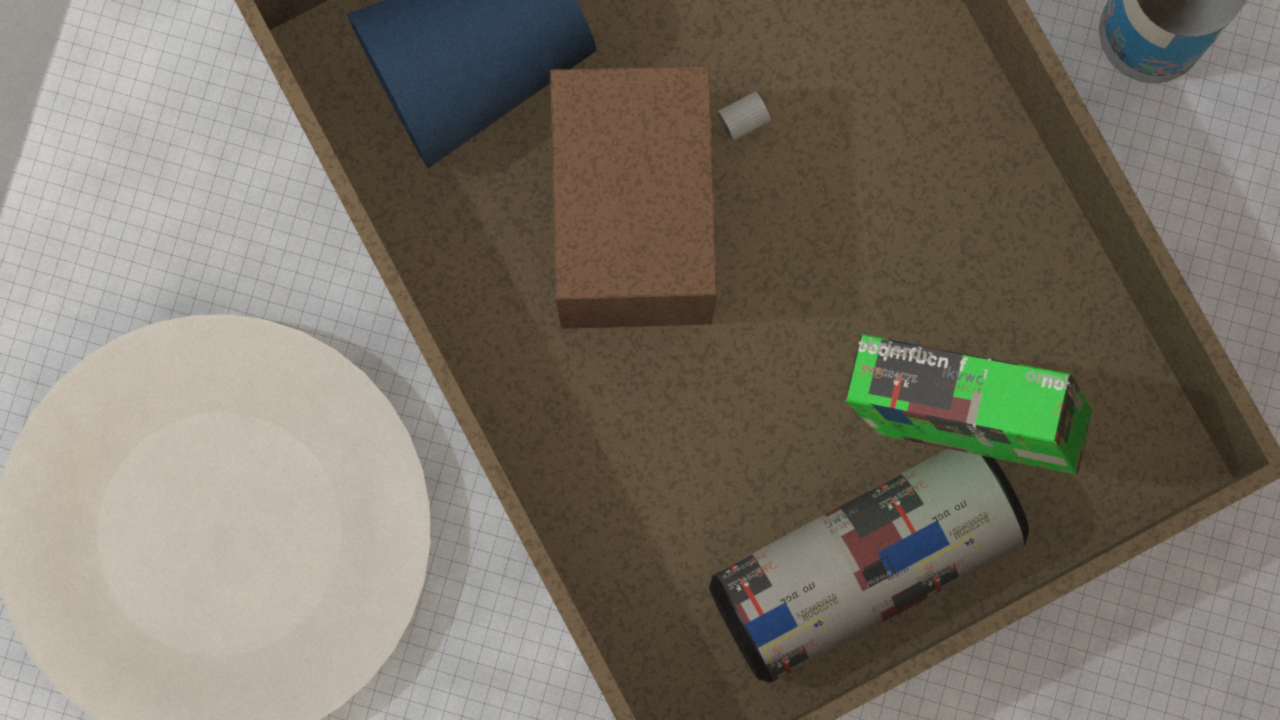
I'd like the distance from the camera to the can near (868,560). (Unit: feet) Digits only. 3.9
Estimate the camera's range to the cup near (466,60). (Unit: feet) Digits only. 3.9
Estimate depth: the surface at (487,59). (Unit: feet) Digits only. 3.9
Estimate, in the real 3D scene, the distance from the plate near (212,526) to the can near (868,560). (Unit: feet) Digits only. 1.0
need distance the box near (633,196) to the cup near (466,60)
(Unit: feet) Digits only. 0.3
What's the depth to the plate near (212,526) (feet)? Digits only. 4.1
